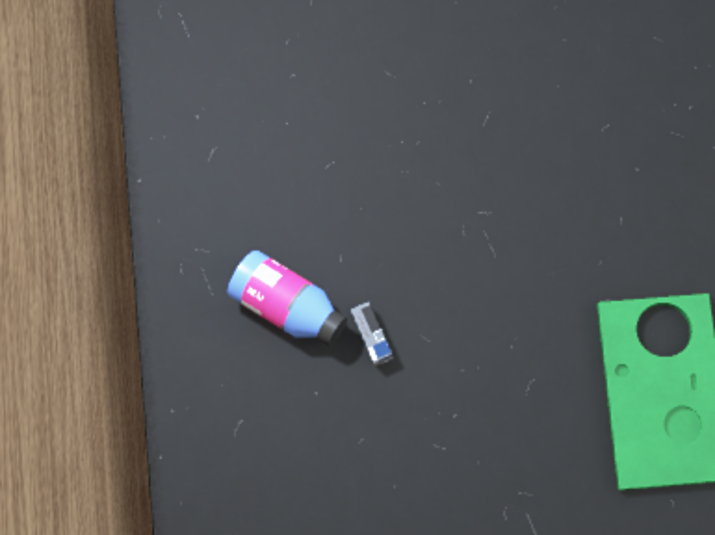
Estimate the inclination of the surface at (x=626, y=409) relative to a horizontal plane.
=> roughly 0°
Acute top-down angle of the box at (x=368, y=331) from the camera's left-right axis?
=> roughly 67°
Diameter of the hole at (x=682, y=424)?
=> roughly 3 cm
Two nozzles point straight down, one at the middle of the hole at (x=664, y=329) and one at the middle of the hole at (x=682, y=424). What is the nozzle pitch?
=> roughly 9 cm
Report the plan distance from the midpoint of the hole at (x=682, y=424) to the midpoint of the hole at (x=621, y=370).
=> roughly 7 cm
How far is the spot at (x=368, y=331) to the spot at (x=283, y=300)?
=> roughly 8 cm
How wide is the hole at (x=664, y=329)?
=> roughly 5 cm
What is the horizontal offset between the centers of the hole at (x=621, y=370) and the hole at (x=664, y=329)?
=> roughly 6 cm
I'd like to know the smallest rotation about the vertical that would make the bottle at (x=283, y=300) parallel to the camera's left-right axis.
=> roughly 33°
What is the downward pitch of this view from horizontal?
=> roughly 73°
